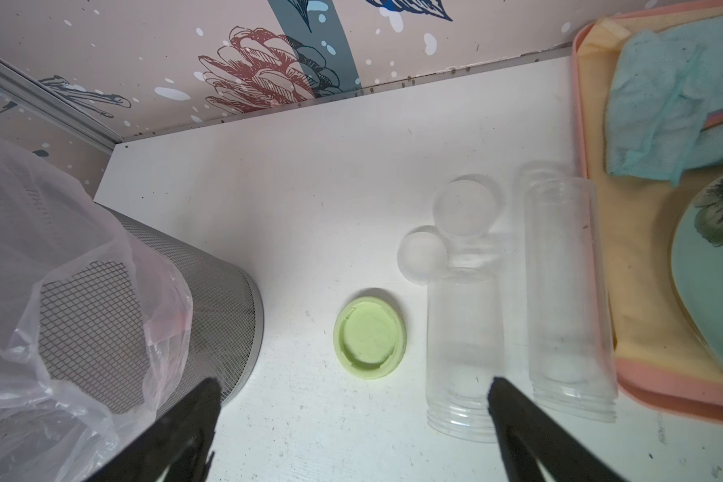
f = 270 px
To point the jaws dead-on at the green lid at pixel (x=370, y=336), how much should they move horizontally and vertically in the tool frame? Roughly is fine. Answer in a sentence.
The in-plane displacement from the gripper axis to the green lid at pixel (x=370, y=336) amounts to 2 centimeters to the right and 14 centimeters down.
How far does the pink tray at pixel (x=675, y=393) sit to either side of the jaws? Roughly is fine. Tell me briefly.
About 25 centimeters to the right.
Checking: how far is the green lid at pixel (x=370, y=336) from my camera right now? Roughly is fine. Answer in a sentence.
The green lid at pixel (x=370, y=336) sits about 30 centimeters away.
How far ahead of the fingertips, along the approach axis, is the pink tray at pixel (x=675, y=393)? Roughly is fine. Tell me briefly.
About 8 centimeters along the axis.
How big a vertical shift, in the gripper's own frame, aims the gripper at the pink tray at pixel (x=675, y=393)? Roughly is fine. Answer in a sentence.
The pink tray at pixel (x=675, y=393) is 11 centimeters down.
